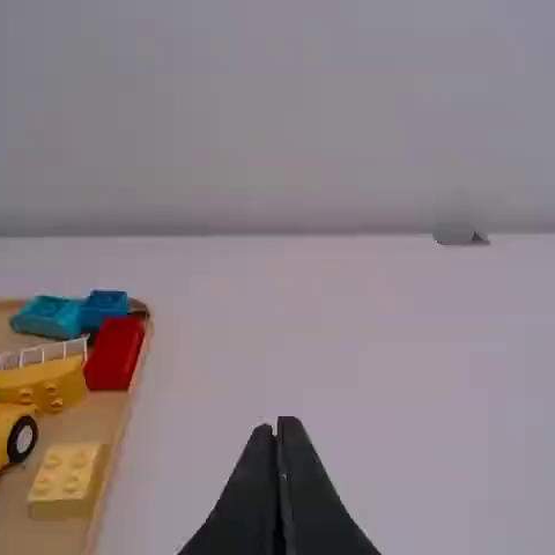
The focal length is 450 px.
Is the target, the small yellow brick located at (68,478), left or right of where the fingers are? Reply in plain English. Relative to the end effector, the small yellow brick located at (68,478) falls on the left.
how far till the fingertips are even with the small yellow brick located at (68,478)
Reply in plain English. The approach-axis offset between the TCP and the small yellow brick located at (68,478) is 11.5 cm.
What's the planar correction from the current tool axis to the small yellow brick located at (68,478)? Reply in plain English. The alignment correction needed for the small yellow brick located at (68,478) in the gripper's own frame is 12.2 cm left and 14.6 cm down.
